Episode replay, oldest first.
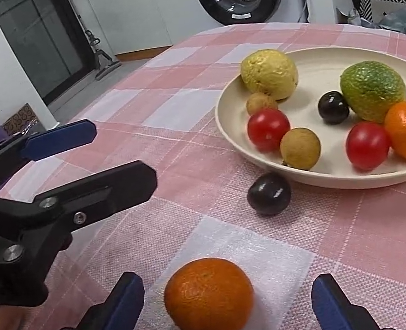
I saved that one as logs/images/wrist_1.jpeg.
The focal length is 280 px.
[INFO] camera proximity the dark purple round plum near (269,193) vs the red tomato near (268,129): The dark purple round plum.
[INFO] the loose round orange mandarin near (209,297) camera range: 10.4 cm.
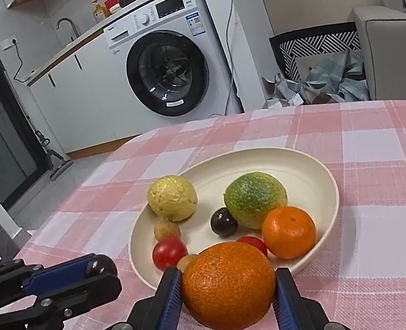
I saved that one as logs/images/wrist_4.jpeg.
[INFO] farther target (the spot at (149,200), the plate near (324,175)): The spot at (149,200).
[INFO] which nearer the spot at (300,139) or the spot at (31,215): The spot at (300,139).
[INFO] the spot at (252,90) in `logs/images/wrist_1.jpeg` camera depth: 24.0 cm.
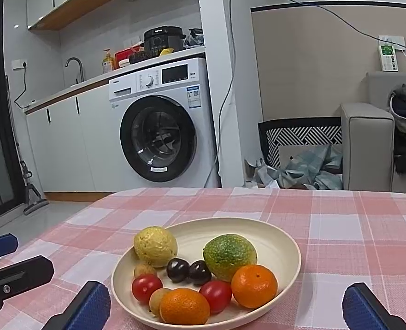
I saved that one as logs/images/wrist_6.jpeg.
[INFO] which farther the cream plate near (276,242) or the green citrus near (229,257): The cream plate.
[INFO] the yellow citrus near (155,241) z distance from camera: 29.6 cm.
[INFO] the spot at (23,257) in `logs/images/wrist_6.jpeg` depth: 38.4 cm.
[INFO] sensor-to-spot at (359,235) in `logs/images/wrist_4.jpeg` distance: 19.5 cm.
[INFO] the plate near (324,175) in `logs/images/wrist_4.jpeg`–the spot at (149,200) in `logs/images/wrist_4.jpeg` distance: 17.1 cm.
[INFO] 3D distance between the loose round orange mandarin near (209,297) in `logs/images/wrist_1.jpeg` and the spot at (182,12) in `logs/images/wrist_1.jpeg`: 180.1 cm.
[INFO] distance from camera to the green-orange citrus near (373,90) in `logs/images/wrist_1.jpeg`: 16.2 cm.
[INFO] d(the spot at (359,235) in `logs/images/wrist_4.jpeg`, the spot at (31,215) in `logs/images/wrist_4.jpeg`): 214.4 cm.
